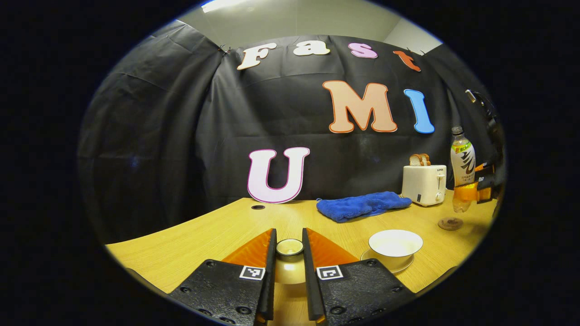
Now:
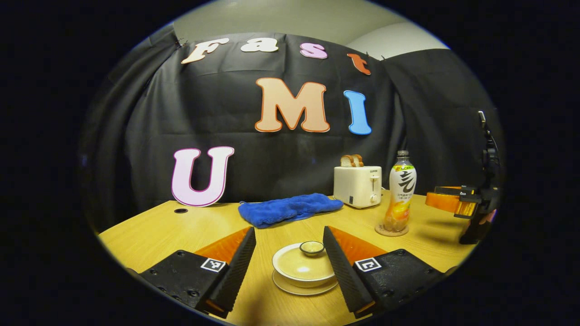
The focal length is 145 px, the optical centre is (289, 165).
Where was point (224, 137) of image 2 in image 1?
[299, 138]
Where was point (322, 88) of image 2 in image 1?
[384, 88]
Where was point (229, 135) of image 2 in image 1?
[303, 137]
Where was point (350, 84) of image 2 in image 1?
[407, 83]
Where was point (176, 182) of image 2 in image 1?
[253, 181]
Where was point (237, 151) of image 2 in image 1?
[312, 151]
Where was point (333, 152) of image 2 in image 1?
[401, 152]
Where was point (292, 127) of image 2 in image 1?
[363, 127]
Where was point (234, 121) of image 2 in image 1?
[307, 123]
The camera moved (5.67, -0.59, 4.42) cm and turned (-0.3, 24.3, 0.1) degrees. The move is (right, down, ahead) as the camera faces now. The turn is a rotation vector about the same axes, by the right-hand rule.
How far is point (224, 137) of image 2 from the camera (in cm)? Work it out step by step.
In image 1: (299, 138)
Lens distortion: too large to triangulate
Depth by eye ≈ 59.6 cm
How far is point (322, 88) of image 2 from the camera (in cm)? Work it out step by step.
In image 1: (384, 88)
Lens distortion: too large to triangulate
Depth by eye ≈ 68.3 cm
